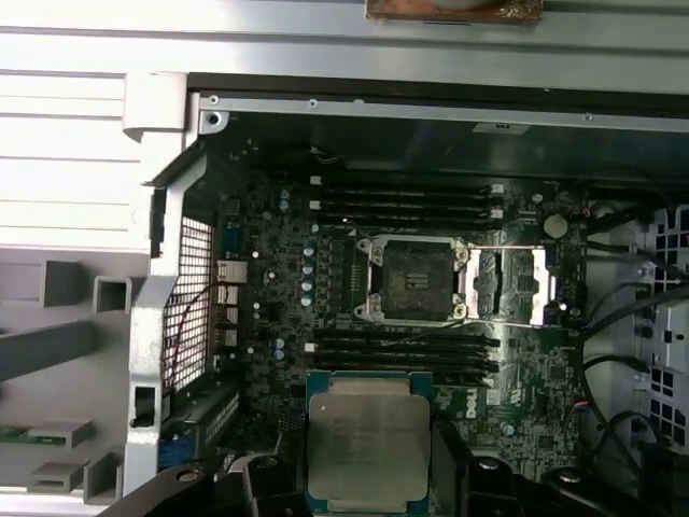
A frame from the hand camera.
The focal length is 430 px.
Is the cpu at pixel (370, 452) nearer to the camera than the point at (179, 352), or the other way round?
the cpu at pixel (370, 452)
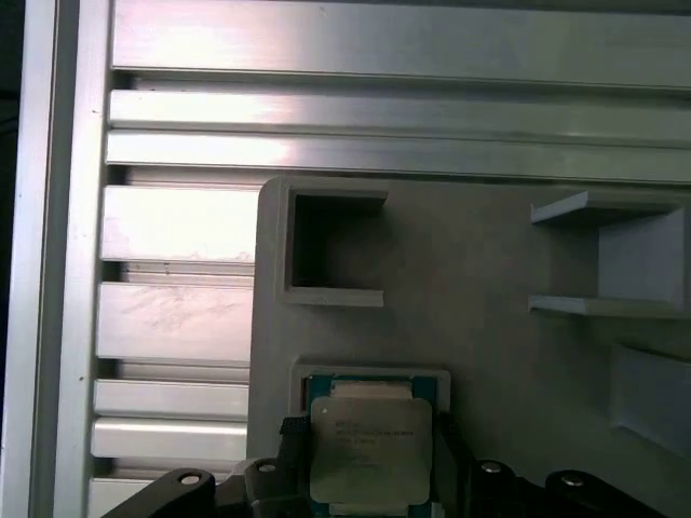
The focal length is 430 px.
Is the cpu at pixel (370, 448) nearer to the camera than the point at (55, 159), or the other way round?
the cpu at pixel (370, 448)
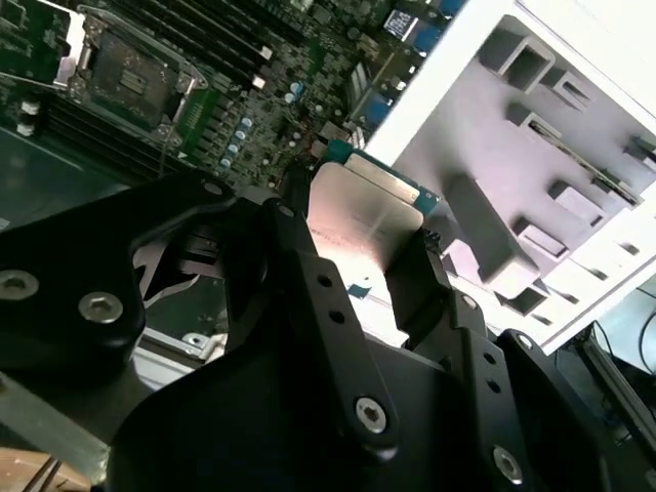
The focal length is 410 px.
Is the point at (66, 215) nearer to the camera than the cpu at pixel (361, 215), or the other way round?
the point at (66, 215)
